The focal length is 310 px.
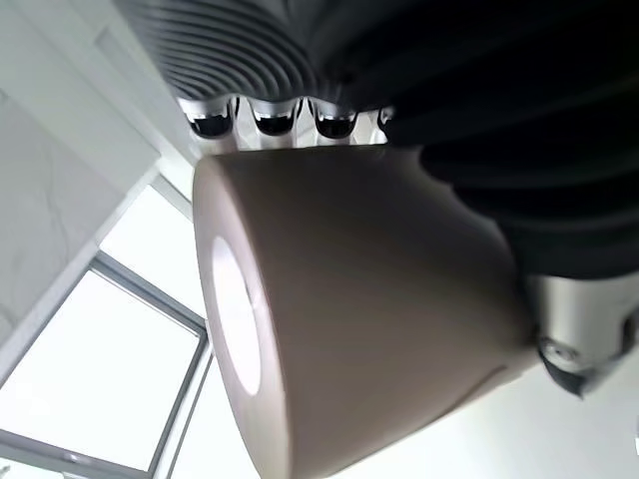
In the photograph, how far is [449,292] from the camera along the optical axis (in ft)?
0.27

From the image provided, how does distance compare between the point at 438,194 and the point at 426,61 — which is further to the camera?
the point at 438,194

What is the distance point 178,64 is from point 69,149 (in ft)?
6.80

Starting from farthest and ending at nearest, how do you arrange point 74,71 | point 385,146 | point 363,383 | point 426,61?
point 74,71 > point 385,146 > point 363,383 > point 426,61

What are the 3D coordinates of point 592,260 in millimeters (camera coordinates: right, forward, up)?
(51, 60, -1)

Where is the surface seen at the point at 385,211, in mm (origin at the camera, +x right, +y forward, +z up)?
(15, 82, 12)

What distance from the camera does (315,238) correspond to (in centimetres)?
7.5

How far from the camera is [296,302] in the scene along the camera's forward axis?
0.232ft

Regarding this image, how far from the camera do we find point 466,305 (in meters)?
0.08

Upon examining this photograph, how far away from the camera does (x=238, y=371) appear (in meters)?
0.10

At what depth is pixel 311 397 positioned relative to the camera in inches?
2.75

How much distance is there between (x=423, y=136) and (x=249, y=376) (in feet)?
0.24

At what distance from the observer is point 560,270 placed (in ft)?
0.22

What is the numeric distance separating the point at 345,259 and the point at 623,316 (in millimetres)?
64

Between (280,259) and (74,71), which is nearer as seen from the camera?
(280,259)

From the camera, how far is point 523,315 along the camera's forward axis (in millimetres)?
88

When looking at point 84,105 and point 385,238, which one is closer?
point 385,238

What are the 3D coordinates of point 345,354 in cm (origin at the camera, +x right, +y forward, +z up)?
(0.4, 7.4, -2.3)

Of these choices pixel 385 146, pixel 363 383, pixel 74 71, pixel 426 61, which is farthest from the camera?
pixel 74 71

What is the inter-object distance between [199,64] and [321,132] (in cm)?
6.7

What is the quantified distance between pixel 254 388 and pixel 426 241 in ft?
0.20

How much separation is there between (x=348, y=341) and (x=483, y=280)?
41 millimetres

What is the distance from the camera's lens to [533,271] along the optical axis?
7.2cm
